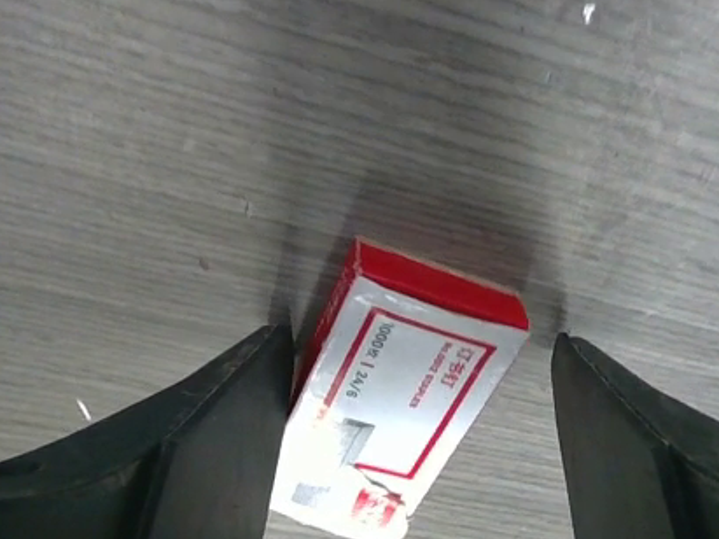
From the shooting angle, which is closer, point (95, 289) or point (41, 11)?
point (41, 11)

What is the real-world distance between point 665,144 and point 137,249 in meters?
0.10

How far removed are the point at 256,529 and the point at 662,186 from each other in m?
0.10

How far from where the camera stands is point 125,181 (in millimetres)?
133

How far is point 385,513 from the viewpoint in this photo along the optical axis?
0.16m

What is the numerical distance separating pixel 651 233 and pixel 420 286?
50 mm

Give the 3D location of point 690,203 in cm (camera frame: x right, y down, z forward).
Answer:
(6.6, -1.3, 13.1)

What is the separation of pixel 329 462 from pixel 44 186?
7.9 cm

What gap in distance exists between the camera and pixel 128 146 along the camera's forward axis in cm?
12.8

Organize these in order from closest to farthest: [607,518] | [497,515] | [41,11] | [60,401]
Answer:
[607,518] < [41,11] < [60,401] < [497,515]

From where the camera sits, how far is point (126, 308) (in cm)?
14.9

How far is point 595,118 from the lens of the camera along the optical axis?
12.2cm

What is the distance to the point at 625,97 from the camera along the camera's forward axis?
0.12 meters

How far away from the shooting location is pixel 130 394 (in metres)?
0.16

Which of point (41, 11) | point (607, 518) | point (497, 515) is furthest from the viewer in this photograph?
point (497, 515)

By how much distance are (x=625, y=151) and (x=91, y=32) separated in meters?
0.10

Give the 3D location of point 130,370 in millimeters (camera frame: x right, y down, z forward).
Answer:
(-51, 22, 158)

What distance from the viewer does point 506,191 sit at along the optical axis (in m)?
0.13

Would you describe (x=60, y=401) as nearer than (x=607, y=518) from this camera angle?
No

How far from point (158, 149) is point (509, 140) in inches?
2.54

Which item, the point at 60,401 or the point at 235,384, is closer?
the point at 235,384

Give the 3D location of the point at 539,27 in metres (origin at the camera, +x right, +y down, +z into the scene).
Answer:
(0.031, -0.041, 0.114)

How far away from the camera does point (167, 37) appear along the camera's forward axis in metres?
0.12
